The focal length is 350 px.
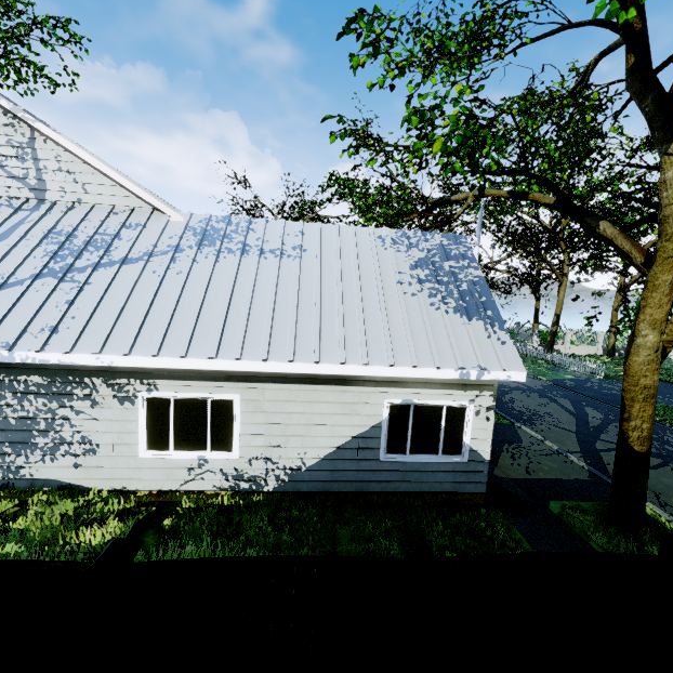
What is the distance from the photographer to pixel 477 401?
7.59m

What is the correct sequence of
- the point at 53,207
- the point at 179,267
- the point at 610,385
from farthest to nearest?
the point at 610,385, the point at 53,207, the point at 179,267

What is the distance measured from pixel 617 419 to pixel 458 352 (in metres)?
13.4

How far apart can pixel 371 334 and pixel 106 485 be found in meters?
6.26

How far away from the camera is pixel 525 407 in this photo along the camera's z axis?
53.7ft

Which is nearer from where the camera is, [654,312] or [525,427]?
[654,312]

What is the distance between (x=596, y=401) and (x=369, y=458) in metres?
16.8

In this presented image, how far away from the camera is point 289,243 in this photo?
9003 millimetres

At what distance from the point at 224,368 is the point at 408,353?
3636 millimetres

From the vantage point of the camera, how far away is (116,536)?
230 inches

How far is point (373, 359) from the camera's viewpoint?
22.6 feet

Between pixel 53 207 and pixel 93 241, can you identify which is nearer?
pixel 93 241

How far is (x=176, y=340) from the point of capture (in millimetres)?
6698

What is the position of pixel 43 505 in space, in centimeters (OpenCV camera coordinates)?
(-524, 303, 622)

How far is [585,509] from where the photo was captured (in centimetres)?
818

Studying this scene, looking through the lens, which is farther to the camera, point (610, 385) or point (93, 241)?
point (610, 385)

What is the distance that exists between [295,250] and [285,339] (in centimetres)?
293

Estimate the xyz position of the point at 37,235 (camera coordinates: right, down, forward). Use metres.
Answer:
(-7.08, -2.40, 8.21)

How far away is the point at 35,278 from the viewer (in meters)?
7.31

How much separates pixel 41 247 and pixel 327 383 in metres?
7.28

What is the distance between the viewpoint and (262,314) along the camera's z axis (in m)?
7.35

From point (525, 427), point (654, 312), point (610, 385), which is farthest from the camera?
point (610, 385)

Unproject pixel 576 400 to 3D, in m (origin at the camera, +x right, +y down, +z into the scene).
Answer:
(12.54, 3.35, 18.08)
